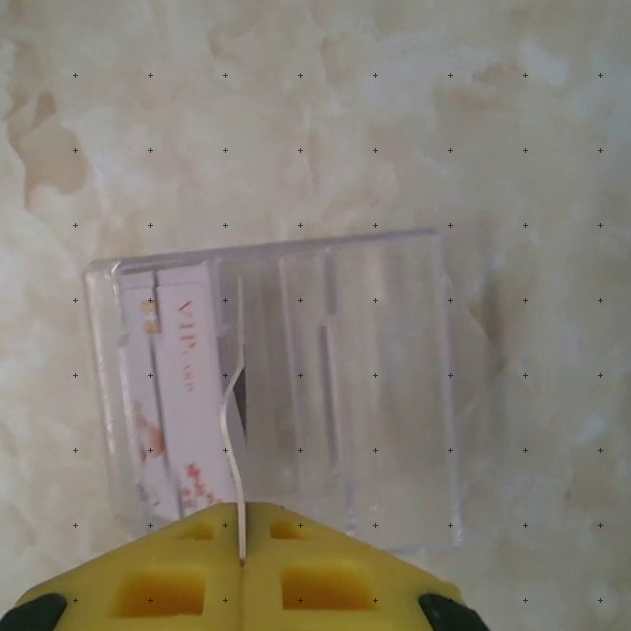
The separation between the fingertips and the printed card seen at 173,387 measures 0.10 meters.
